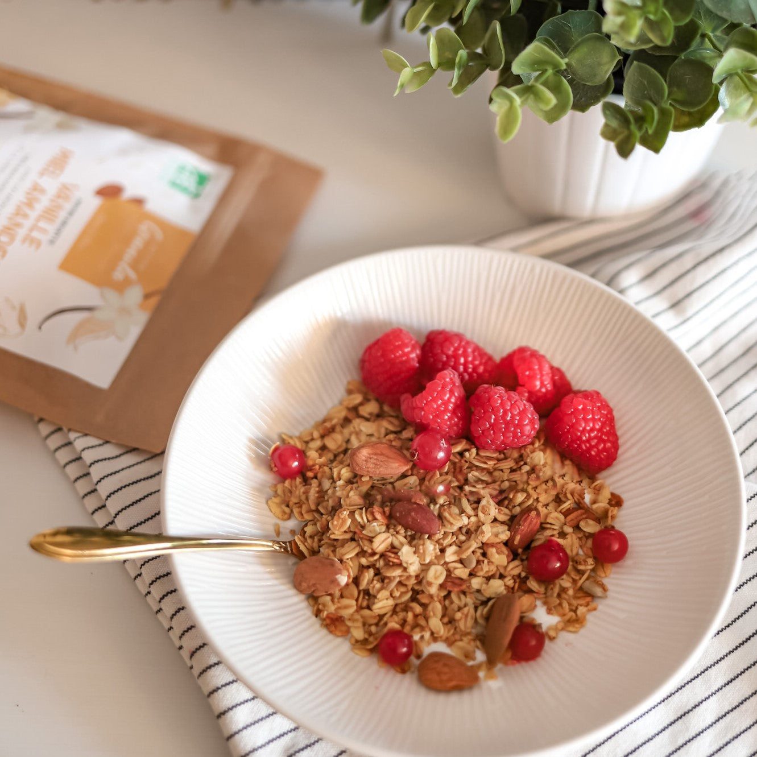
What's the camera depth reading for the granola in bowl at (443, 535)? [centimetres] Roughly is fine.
Approx. 40 cm.
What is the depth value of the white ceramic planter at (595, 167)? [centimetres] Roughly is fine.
Approx. 45 cm.
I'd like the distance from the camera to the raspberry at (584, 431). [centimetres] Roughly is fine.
Approx. 41 cm.
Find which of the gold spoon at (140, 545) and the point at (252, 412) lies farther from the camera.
The point at (252, 412).
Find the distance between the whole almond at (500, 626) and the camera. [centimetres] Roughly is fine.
Approx. 38 cm.
